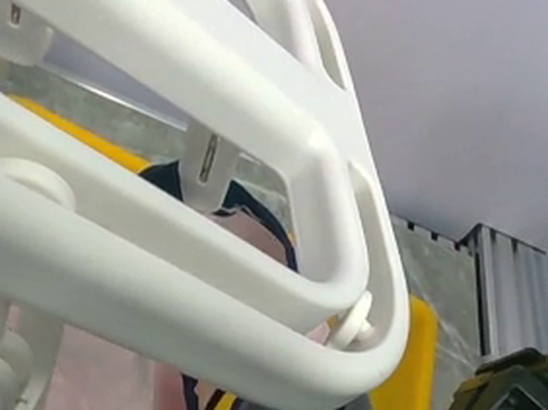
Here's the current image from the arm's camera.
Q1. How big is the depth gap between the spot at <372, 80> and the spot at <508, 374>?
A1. ~39.9 cm

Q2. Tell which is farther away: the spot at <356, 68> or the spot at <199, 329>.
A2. the spot at <356, 68>

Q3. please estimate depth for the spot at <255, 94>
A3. ~13.9 cm

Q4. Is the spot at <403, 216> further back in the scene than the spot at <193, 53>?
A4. yes

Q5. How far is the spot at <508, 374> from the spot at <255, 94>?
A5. ~22.7 cm

